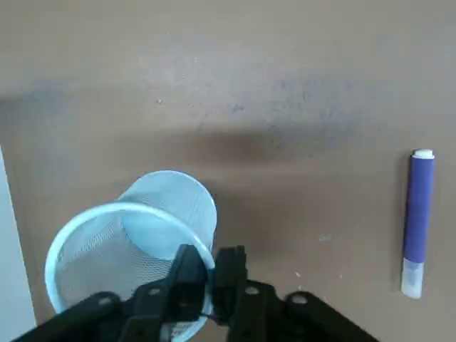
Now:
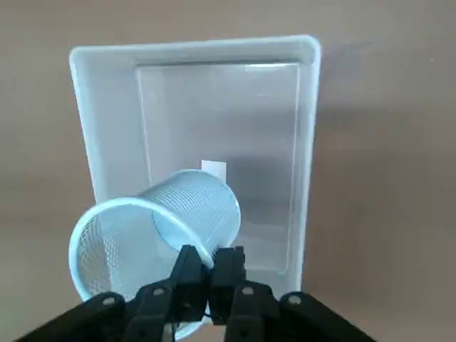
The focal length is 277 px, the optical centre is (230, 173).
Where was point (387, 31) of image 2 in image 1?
[94, 63]
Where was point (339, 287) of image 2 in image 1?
out of view
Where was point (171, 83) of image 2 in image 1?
out of view
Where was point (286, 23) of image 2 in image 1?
out of view
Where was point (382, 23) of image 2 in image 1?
[84, 52]
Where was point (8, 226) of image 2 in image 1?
out of view
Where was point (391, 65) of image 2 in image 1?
[110, 107]
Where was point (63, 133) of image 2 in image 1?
out of view
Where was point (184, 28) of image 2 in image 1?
out of view
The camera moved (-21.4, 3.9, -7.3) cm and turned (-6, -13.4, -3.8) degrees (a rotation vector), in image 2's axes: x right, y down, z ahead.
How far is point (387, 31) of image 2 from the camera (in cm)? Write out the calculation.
Match in image 1: (94, 63)
Lens distortion: small
With the camera's turn undone = (94, 63) rotated by (6, 13.4, 3.8) degrees = (171, 32)
Disparity in x = 171 − 387 = -216 px
Pixels from centre = 171 − 230 = -59 px
Depth = (focal length × move right − pixels from centre × move ahead) / disparity = (277 × (-21.4) − (-59) × (-7.3)) / (-216) = (-5927.8 − 430.7) / (-216) = -6358.5 / (-216) = 29.4 cm
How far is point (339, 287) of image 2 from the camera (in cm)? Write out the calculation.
Match in image 1: out of view, so can't triangulate
Estimated depth ≈ 39.8 cm
